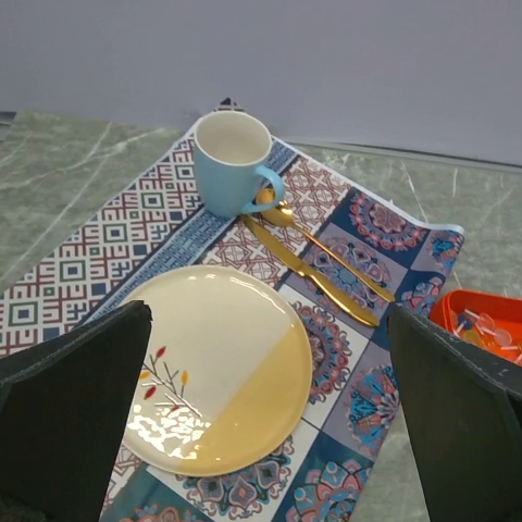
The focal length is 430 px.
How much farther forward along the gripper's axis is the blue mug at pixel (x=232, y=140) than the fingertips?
0.329 meters
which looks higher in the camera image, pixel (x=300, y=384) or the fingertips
The fingertips
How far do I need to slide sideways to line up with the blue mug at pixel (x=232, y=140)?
Left 0.057 meters
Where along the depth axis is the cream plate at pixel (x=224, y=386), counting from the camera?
0.409 meters
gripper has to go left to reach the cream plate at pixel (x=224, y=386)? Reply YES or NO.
YES
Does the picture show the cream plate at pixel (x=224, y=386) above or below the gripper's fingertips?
Below
